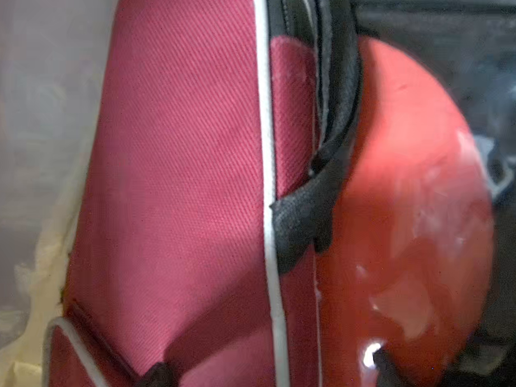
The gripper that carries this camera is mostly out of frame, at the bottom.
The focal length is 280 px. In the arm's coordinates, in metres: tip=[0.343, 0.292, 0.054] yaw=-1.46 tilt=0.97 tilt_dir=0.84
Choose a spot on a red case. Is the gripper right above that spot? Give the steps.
Red case: pixel (185, 173)
Going straight down, the gripper lands at: (281, 381)
Error right in the image ≈ -0.009 m
Error up in the image ≈ 0.063 m
Image right, in the arm's axes = (cos(yaw), sin(yaw)) = (cos(-1.46), sin(-1.46)) = (0.111, -0.994)
Image up, in the arm's axes = (-sin(yaw), cos(yaw)) = (0.994, 0.111)
Move = error right × image right + error up × image up = -0.009 × (0.111, -0.994) + 0.063 × (0.994, 0.111) = (0.062, 0.016) m
Target = tip + move = (0.343, 0.292) + (0.062, 0.016) = (0.405, 0.308) m
Distance to move = √(0.062² + 0.016²) = 0.064 m
Lined up (within 0.02 m)? 0.064 ≥ 0.02, so no
